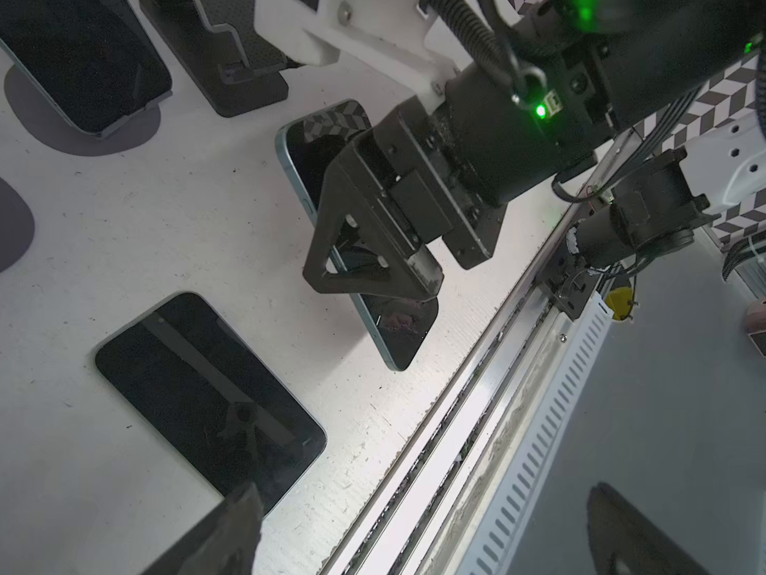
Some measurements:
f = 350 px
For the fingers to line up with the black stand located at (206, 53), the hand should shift 17.8 cm left.
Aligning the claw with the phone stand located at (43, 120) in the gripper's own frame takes 26.0 cm left and 8.3 cm up.
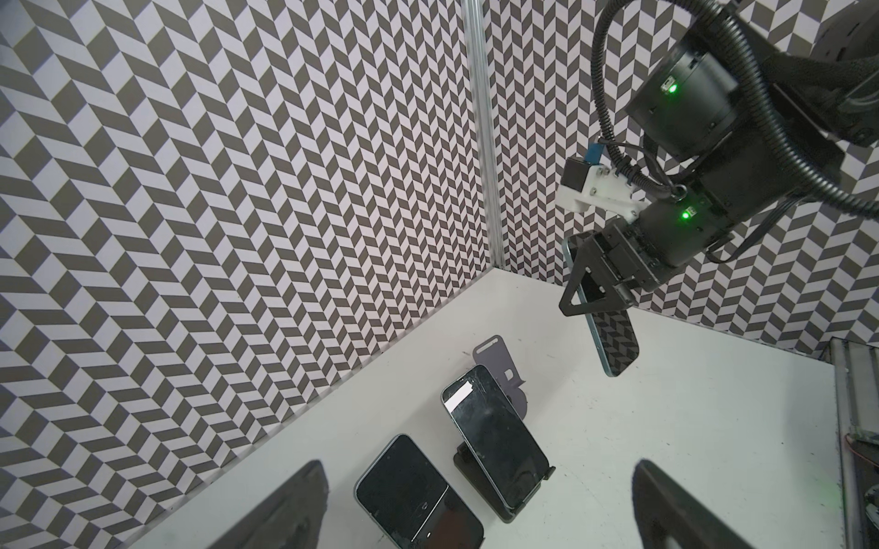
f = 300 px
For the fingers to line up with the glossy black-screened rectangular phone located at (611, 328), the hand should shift 14.9 cm right.
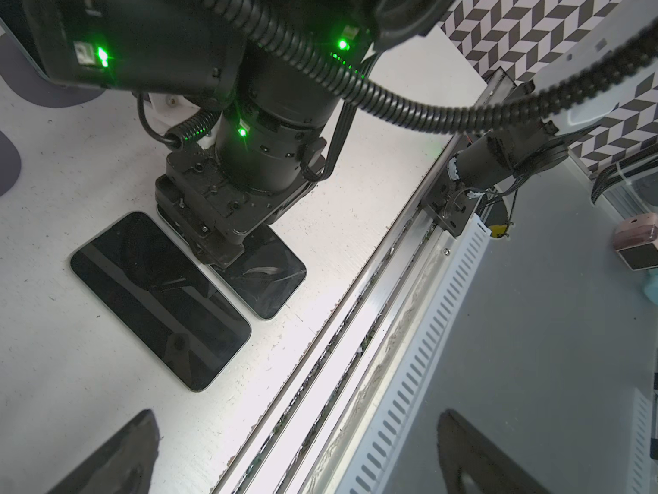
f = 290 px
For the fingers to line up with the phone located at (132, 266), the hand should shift 13.2 cm left.
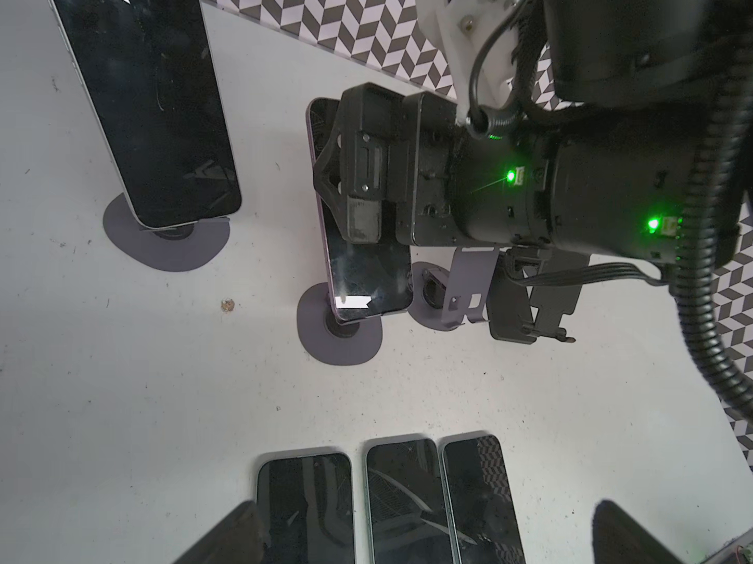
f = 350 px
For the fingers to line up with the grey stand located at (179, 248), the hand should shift 19.9 cm left.
